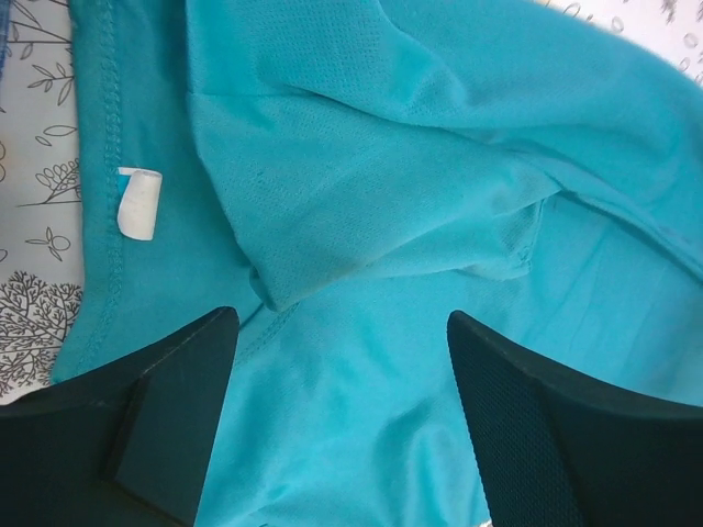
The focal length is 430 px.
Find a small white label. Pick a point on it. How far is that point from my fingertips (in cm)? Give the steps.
Where the fingertips would meet: at (338, 319), depth ~ 14.9 cm
Small white label: at (140, 200), depth ~ 14.6 cm
Ahead = object depth - fingertip depth = 14.6 - 14.9 = -0.3 cm
Right of the fingertips ~ -6.8 cm
Down from the fingertips ~ -4.1 cm
Distance = sqrt(ahead**2 + right**2 + down**2) = sqrt((-0.3)**2 + (-6.8)**2 + (-4.1)**2) = 7.9 cm
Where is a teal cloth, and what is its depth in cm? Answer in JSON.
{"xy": [381, 167], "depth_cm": 16.9}
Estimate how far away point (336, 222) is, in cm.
16.7
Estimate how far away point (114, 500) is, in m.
0.07
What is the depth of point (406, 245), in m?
0.18
